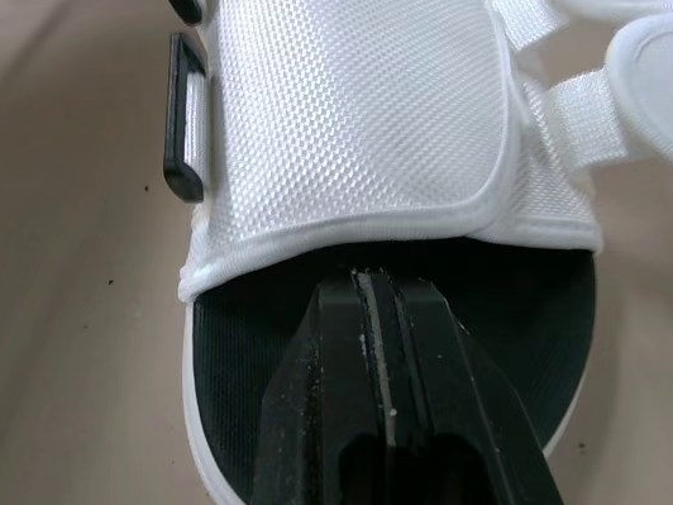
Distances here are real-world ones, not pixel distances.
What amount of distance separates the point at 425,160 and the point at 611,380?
0.084 meters

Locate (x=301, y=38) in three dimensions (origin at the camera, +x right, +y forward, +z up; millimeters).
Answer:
(-7, 100, 44)

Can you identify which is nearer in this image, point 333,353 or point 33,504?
point 333,353

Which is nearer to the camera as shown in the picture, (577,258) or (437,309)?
(437,309)

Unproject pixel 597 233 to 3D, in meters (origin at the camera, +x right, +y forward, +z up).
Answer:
(0.060, 0.114, 0.004)

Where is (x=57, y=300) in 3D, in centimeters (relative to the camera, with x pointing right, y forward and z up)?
(-7.2, 12.7, -1.2)

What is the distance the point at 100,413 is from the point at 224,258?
0.177 feet

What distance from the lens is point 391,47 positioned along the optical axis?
10.3 cm

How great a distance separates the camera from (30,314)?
0.124 m

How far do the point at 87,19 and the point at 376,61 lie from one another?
155 mm

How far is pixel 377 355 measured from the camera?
0.066 meters

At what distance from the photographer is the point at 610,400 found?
0.126m

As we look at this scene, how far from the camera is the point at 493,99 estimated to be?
0.349 ft

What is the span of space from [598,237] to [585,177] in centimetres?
1.4

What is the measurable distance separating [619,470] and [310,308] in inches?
3.50

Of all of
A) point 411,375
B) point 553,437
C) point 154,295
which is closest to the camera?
point 411,375

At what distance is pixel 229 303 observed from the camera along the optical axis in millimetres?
99

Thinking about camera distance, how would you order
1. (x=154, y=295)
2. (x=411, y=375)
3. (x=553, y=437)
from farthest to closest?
(x=154, y=295) → (x=553, y=437) → (x=411, y=375)

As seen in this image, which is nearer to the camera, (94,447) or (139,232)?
(94,447)

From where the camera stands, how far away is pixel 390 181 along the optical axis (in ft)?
0.284

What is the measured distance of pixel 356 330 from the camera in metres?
0.070

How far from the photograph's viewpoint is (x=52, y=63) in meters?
0.178

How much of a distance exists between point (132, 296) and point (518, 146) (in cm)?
10.1
